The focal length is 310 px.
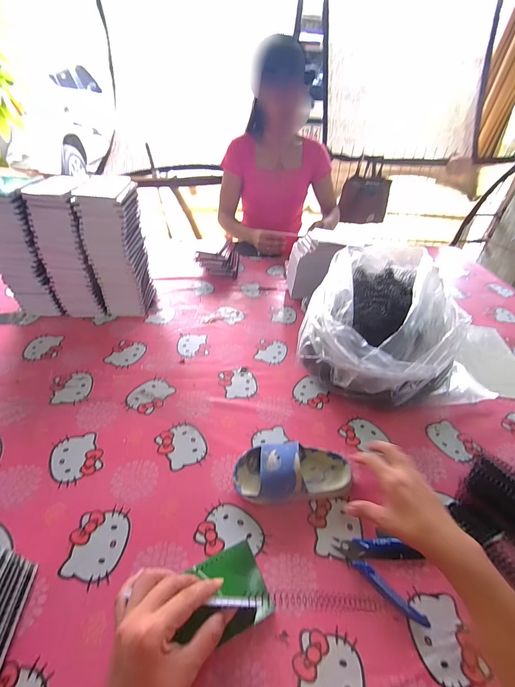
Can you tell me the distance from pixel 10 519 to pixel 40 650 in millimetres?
164

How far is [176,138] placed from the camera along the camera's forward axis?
1483 mm

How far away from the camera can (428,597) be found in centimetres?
37.3

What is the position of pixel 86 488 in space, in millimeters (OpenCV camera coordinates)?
(-253, 214, 452)

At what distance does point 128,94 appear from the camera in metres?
1.43

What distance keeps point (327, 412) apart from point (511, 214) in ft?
6.84

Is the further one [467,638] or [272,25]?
[272,25]

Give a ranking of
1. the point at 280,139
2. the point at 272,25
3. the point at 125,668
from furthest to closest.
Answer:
the point at 272,25 → the point at 280,139 → the point at 125,668

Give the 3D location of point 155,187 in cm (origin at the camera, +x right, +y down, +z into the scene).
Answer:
(-52.9, -80.3, 158.0)

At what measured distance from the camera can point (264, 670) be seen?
319 millimetres

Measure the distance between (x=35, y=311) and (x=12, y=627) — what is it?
638 mm

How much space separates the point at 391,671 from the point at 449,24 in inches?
90.40

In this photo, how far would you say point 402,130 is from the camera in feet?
5.16

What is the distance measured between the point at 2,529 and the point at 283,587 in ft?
1.23

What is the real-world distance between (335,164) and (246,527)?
5.720 feet

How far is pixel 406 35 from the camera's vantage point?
1437mm

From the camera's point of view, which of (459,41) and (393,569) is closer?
(393,569)

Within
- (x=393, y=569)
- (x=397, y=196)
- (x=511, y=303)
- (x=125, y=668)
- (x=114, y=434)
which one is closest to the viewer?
(x=125, y=668)

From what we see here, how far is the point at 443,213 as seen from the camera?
6.049 feet

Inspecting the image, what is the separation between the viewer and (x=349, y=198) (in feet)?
5.40

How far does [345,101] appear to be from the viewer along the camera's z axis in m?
1.47

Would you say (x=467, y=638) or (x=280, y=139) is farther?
(x=280, y=139)

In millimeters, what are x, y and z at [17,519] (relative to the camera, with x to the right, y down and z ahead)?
(-326, 239, 415)
